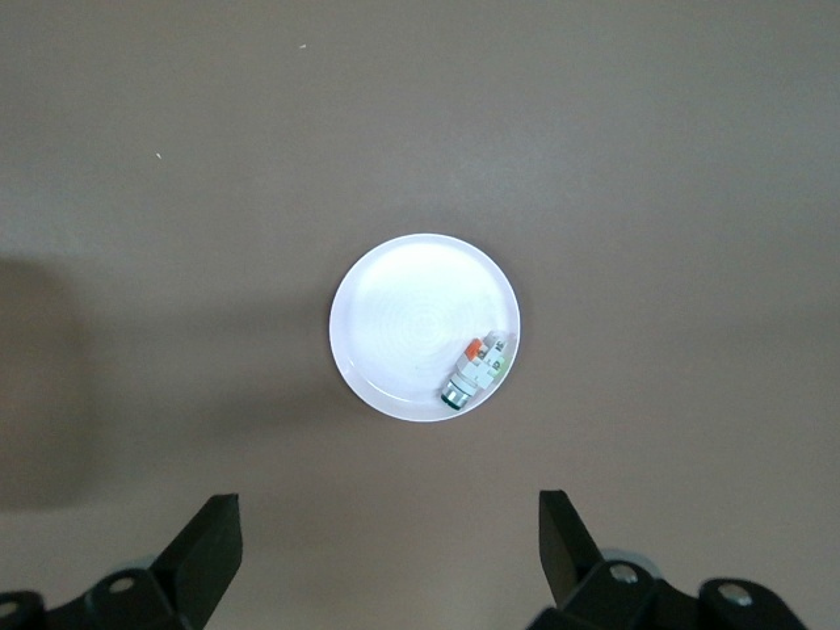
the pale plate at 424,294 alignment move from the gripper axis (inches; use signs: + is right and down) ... 0.6, -1.7
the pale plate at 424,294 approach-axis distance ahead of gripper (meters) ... 0.343
